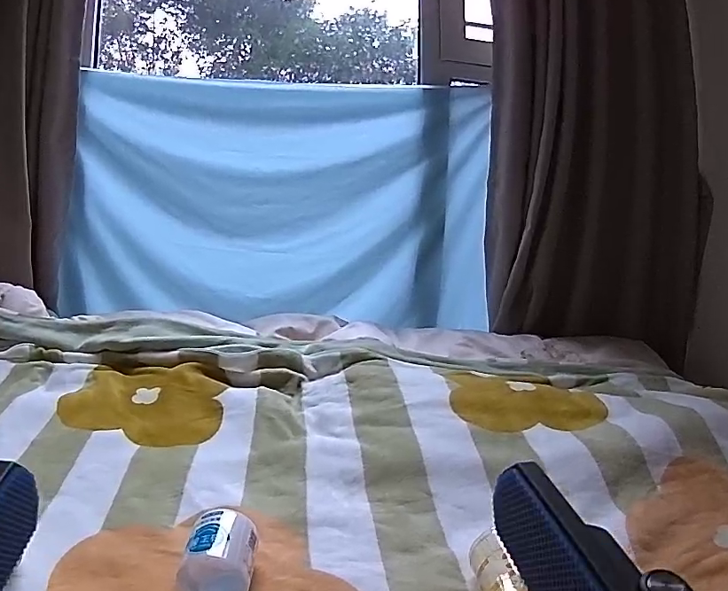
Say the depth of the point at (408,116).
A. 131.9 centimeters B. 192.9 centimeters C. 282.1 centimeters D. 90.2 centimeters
A.

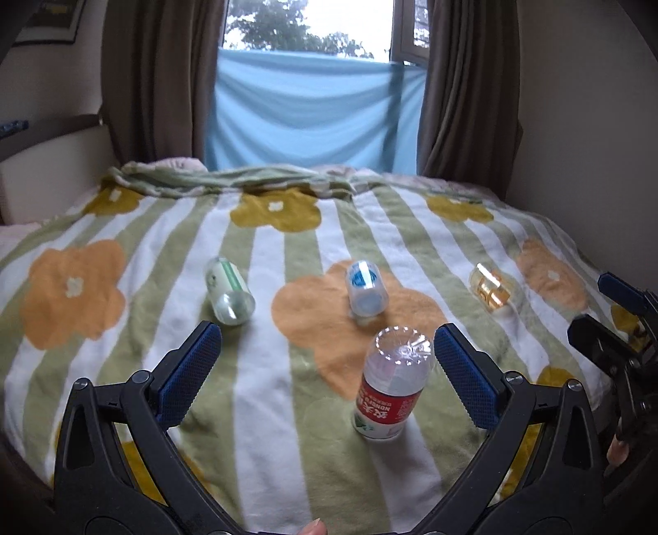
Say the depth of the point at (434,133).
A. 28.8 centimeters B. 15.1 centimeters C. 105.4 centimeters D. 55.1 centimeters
C.

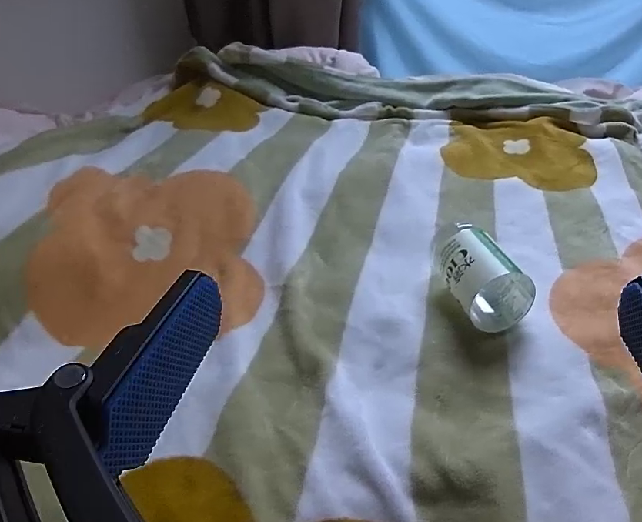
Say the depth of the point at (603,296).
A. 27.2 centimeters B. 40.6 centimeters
B.

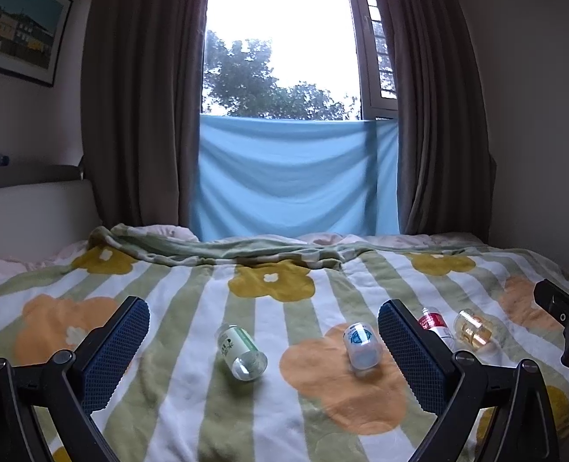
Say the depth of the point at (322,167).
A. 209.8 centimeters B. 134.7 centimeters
B.

